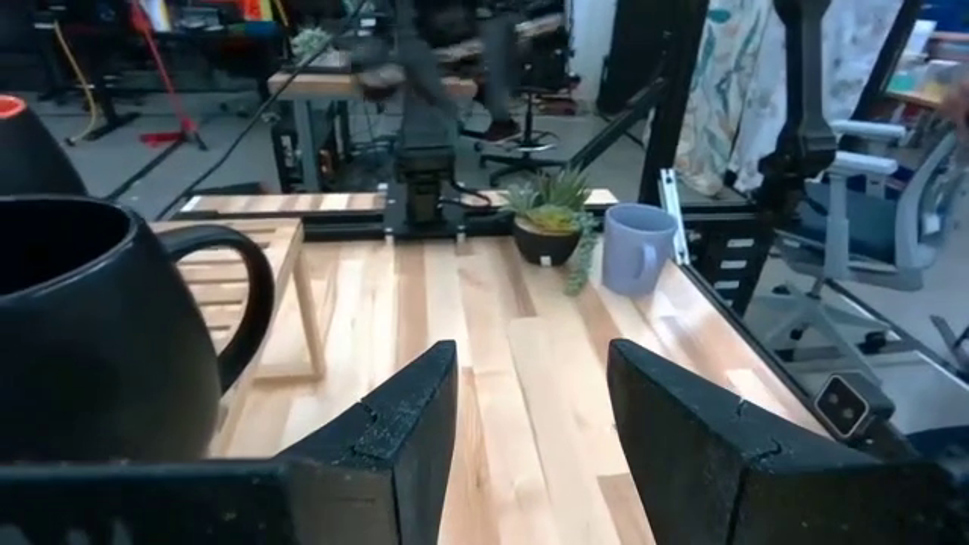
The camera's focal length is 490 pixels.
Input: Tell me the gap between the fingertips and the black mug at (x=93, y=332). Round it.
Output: 5 inches
